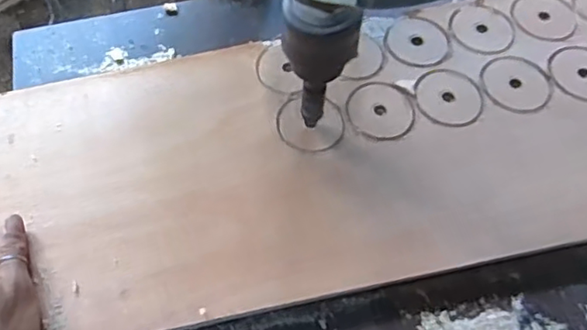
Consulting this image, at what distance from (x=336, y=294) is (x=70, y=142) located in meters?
0.244

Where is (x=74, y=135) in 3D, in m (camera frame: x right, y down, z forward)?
(-0.186, -0.025, 0.485)

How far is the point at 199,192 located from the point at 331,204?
0.103 meters

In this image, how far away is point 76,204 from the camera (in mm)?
458

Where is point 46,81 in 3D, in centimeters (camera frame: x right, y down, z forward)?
(-23.0, -7.6, 52.1)

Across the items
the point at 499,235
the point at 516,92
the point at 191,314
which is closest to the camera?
the point at 191,314

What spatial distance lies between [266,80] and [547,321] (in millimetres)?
273

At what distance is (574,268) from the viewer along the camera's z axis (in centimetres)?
48.7

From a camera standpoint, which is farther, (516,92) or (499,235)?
(516,92)

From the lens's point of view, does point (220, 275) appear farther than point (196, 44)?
No

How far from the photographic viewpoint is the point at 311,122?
19.65 inches

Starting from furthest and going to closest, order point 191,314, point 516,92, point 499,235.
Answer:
point 516,92 > point 499,235 > point 191,314

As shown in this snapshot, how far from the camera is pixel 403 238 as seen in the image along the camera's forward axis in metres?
0.475

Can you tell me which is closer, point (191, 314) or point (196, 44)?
point (191, 314)

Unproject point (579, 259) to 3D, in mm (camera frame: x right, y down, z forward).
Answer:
(204, 66, 491)

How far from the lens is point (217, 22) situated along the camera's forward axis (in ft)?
1.862

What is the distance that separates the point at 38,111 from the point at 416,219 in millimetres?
325

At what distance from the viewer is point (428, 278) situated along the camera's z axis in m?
0.467

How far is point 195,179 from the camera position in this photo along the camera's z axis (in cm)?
47.7

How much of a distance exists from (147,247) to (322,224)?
13.3cm

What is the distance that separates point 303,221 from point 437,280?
0.338 ft

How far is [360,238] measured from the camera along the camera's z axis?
47.0 cm

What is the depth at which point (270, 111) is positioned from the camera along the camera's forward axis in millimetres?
503
